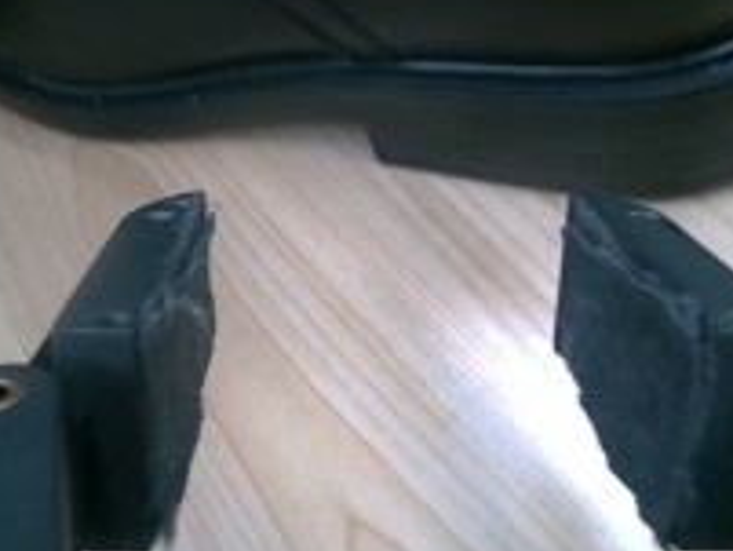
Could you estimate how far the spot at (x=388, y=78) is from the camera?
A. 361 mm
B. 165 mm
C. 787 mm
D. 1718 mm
B.
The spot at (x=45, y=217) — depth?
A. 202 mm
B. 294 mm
A.
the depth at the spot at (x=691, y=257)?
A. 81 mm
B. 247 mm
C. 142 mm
A.
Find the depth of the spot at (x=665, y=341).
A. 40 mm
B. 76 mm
B.
